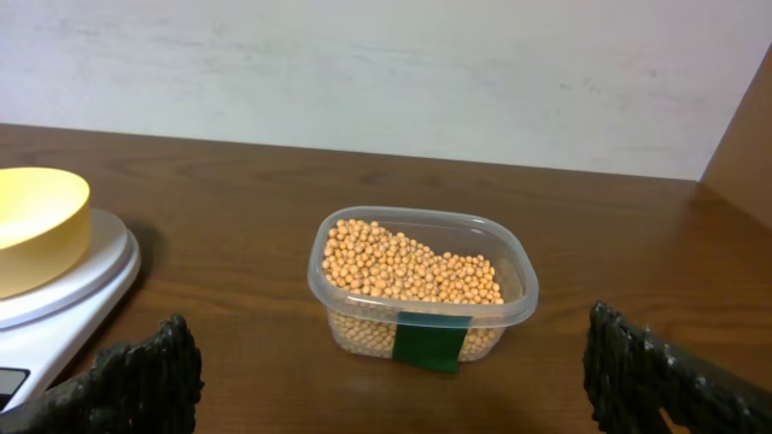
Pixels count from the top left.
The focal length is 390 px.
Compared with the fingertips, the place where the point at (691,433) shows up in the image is lower.
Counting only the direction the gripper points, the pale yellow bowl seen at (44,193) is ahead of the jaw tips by 21.4 cm.
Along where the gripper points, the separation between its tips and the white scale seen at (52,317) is 14.0 cm.
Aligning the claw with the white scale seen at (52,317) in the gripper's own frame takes 22.8 cm left and 10.4 cm down.
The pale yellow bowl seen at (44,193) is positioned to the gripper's left.
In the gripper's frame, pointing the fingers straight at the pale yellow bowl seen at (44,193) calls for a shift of 27.1 cm left and 4.1 cm down.
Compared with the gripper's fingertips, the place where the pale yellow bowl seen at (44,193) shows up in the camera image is higher.
